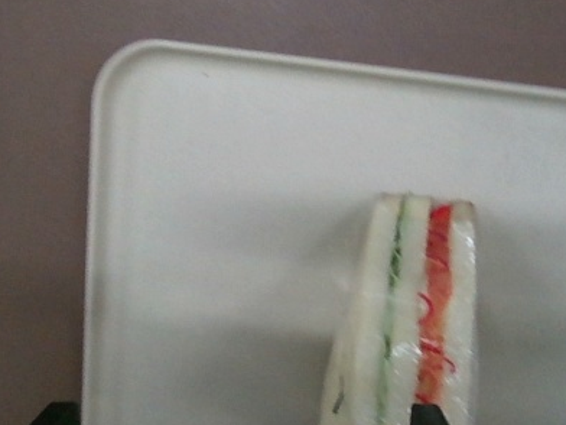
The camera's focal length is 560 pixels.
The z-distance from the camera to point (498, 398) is 29.5 centimeters.
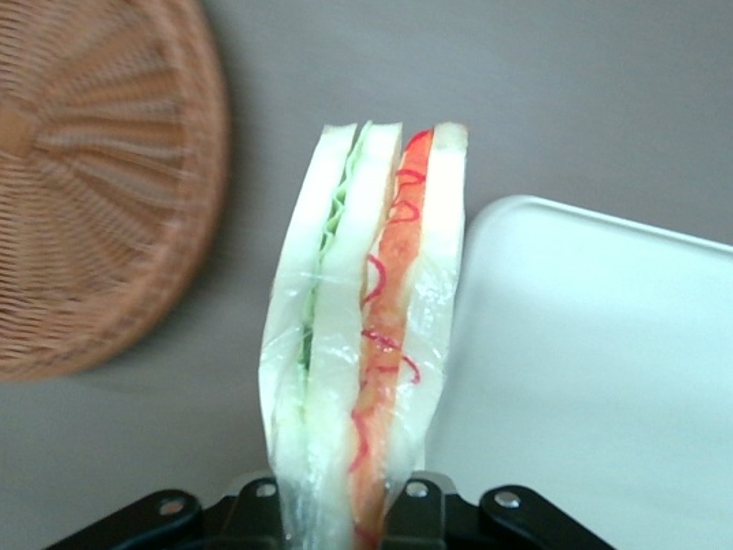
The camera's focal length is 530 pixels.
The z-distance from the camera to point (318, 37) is 31.5 centimeters.
